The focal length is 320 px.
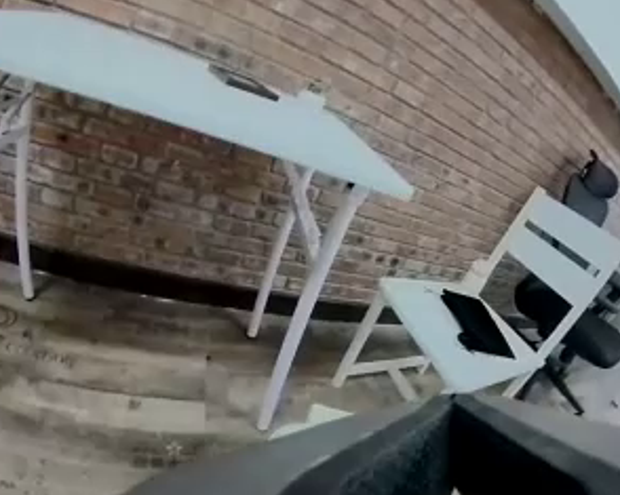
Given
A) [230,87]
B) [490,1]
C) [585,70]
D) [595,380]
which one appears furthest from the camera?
[595,380]

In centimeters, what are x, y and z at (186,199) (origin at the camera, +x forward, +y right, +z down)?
(99.2, -36.8, -13.7)

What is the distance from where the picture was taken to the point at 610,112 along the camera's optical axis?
963 mm

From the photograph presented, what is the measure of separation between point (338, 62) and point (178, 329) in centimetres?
92.8

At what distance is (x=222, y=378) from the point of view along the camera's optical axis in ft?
3.105

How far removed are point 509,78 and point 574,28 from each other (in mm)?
301

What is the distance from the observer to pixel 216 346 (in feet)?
3.409

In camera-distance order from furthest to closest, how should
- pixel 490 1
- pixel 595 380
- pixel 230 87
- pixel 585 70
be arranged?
pixel 595 380 > pixel 585 70 > pixel 490 1 > pixel 230 87

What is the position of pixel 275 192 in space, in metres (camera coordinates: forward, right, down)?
(1.023, -0.110, -0.167)

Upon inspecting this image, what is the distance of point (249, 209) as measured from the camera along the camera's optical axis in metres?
1.039

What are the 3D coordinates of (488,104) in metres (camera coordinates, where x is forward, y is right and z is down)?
(0.930, 0.591, -0.520)

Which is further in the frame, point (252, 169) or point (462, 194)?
point (462, 194)

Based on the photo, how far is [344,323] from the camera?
1332 millimetres

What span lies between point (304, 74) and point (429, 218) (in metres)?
0.678

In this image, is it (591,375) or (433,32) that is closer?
(433,32)

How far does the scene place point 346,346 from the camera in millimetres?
1210

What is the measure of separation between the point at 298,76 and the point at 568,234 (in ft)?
2.945

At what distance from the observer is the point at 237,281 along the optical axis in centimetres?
116.9

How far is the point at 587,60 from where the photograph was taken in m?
0.777

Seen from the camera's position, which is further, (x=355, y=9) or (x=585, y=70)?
(x=585, y=70)

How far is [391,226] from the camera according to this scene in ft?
3.777

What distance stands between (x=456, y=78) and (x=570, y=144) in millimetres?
708

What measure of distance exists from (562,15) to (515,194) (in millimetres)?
756
